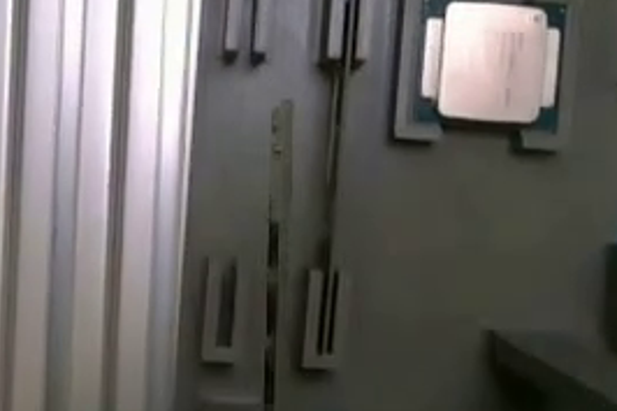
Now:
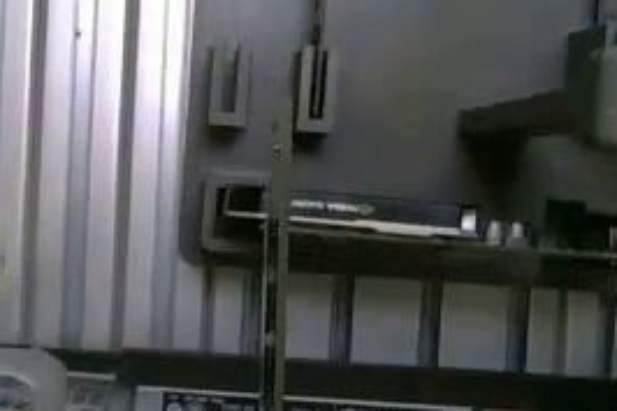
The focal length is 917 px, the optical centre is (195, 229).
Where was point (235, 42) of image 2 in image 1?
[232, 257]
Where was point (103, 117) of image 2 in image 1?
[83, 329]
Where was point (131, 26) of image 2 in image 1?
[115, 227]
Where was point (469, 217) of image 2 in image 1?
out of view
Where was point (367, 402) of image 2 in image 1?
out of view
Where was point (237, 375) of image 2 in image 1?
out of view
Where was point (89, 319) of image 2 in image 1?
out of view
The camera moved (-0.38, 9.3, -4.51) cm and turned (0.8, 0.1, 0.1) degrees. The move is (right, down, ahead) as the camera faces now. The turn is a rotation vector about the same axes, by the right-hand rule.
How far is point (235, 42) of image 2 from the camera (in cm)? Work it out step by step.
Match in image 1: (232, 257)
Lens distortion: small
Without the rotation = (232, 257) rotated by (-0.8, -0.1, -0.1) degrees = (230, 270)
Shift in y = 270 − 42 = 228 px
Pixels from centre = 270 − 229 = 41 px
Depth = (focal length × move down − pixels from centre × move ahead) ÷ shift = (917 × 9.3 − 41 × (-4.51)) ÷ 228 = (8528.1 − (-184.91)) ÷ 228 = 8713.01 ÷ 228 = 38.2 cm
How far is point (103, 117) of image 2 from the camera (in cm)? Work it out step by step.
Match in image 1: (83, 329)
Lens distortion: small
Without the rotation = (83, 329) rotated by (-0.8, -0.1, -0.1) degrees = (81, 342)
Shift in y = 342 − 117 = 225 px
Pixels from centre = 342 − 229 = 113 px
Depth = (focal length × move down − pixels from centre × move ahead) ÷ shift = (917 × 9.3 − 113 × (-4.51)) ÷ 225 = (8528.1 − (-509.63)) ÷ 225 = 9037.73 ÷ 225 = 40.2 cm
